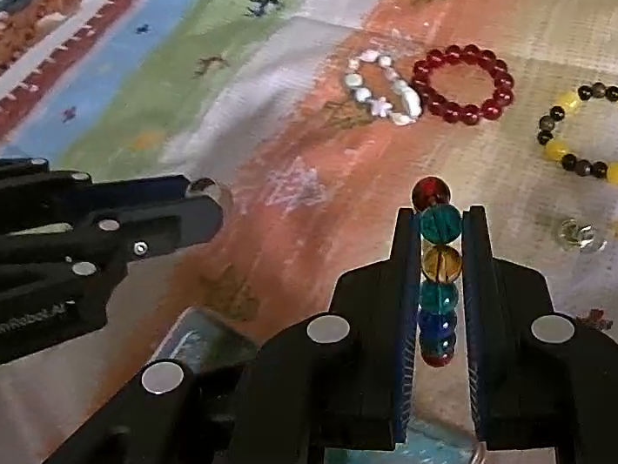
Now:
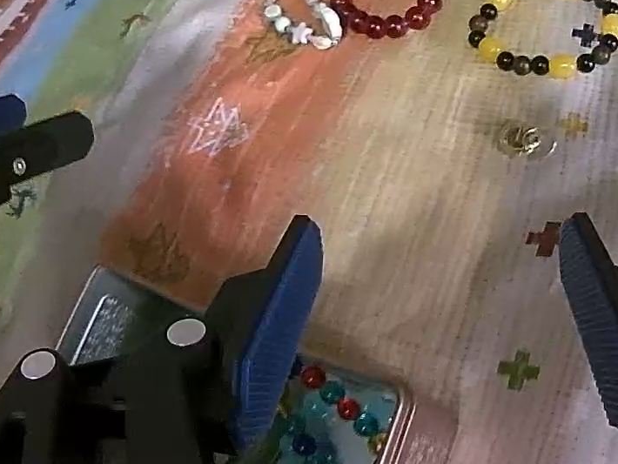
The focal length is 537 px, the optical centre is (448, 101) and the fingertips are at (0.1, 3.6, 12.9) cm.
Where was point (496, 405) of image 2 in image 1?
[533, 461]
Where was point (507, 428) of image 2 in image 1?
out of view
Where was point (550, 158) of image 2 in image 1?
[599, 254]
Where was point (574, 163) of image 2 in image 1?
out of view
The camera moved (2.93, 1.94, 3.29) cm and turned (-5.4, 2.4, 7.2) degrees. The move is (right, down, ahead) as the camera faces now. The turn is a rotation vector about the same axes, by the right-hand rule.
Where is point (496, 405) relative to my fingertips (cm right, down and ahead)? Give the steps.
Match in image 1: (533, 461)
Lens distortion: too large to triangulate
Depth ≈ 18.0 cm
Right of the camera ≈ 1.8 cm
Down from the camera ≈ 11.6 cm
From the fingertips = (right, down, depth) - fingertips = (1.8, 11.6, 18.0) - (0.1, 3.6, 12.9) = (1.7, 8.0, 5.1) cm
Between the fingers? no
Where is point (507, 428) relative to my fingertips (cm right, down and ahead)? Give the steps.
Match in image 1: out of view, so can't triangulate
Depth ≈ 17.2 cm
Right of the camera ≈ 2.2 cm
Down from the camera ≈ 12.2 cm
From the fingertips = (right, down, depth) - fingertips = (2.2, 12.2, 17.2) - (0.1, 3.6, 12.9) = (2.1, 8.6, 4.3) cm
Between the fingers? no
